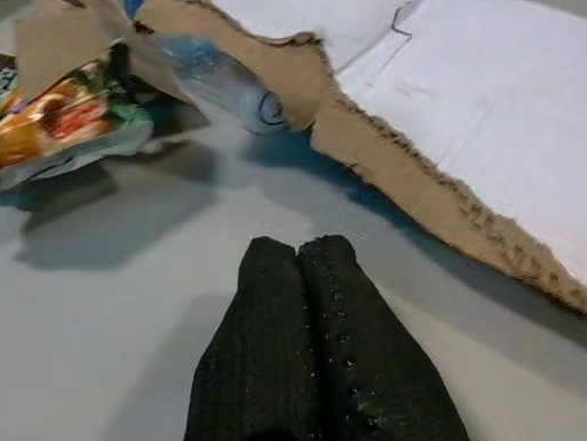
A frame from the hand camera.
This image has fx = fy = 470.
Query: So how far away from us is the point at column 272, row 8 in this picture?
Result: ~13.8cm.
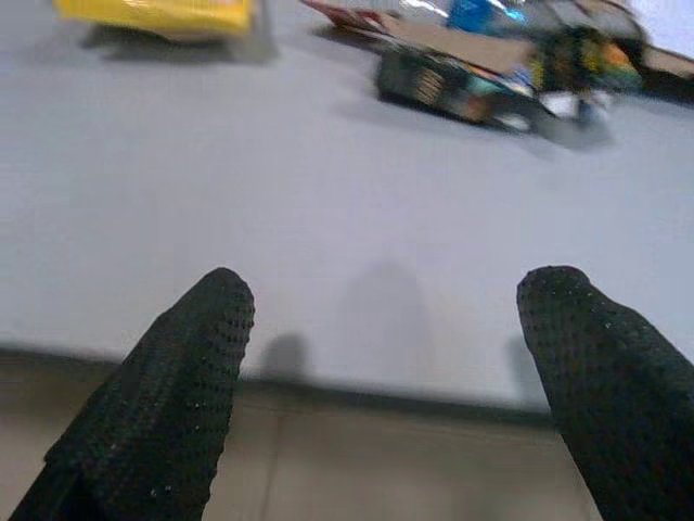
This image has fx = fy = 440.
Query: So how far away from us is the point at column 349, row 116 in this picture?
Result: ~23.2cm.
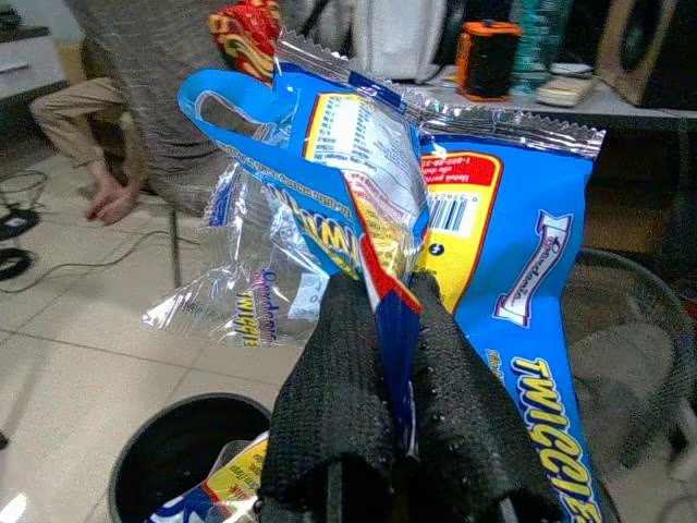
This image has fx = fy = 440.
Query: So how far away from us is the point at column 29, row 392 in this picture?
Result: ~108.6cm.
